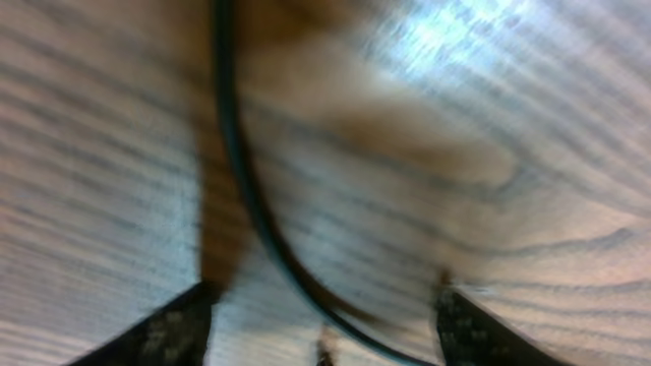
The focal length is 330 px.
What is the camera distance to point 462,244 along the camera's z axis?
0.084m

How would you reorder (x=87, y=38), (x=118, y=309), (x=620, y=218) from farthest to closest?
(x=118, y=309) > (x=620, y=218) > (x=87, y=38)

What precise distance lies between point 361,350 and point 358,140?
0.077 m

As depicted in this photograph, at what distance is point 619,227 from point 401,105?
0.213ft

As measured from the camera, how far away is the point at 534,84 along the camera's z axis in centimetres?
6.2

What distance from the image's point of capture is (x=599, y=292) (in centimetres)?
9.3

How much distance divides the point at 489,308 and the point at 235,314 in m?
0.077

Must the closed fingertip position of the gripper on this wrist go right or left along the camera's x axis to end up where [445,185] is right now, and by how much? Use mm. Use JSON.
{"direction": "right", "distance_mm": 27}

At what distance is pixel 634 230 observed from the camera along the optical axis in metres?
0.081

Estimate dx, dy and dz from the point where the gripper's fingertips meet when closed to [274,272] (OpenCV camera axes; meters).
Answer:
(-0.014, -0.009, -0.005)

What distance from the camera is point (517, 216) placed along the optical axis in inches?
3.11

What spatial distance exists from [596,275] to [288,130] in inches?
3.61

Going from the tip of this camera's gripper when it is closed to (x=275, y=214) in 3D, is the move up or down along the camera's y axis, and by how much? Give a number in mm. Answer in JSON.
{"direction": "up", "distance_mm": 27}

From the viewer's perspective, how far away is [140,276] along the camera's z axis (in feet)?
0.302

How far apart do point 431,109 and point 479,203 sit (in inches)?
1.08

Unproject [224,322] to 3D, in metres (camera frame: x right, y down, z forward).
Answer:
(-0.032, 0.044, 0.103)

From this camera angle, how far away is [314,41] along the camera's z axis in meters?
0.058

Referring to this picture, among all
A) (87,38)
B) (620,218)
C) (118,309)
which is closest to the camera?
(87,38)

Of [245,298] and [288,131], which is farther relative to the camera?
[245,298]

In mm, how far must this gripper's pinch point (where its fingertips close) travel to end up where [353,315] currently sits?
12

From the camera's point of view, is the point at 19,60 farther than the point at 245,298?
No

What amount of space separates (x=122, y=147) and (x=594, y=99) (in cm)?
9.6

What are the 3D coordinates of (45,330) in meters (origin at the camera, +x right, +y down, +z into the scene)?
(-0.092, 0.048, 0.107)

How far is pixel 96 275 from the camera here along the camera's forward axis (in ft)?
0.301

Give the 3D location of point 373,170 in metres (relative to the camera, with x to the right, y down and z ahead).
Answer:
(0.010, -0.003, 0.073)

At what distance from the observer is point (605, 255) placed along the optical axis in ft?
0.281
